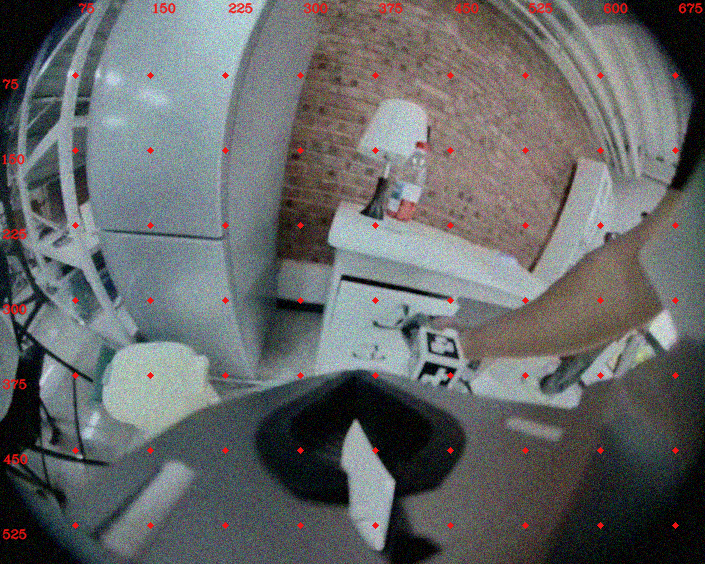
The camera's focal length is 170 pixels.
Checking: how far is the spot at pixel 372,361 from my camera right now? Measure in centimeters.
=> Approximately 56.2cm.
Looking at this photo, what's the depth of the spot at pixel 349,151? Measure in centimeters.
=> 68.0cm, roughly.
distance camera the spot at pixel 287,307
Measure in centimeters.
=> 108.4cm.
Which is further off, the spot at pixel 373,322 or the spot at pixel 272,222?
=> The spot at pixel 272,222, by depth.
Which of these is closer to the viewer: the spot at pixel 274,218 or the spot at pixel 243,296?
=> Should be the spot at pixel 243,296.
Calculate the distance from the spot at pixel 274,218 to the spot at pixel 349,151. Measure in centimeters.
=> They're about 45.4cm apart.
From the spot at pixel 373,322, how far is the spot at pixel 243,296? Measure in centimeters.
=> It comes to 38.4cm.
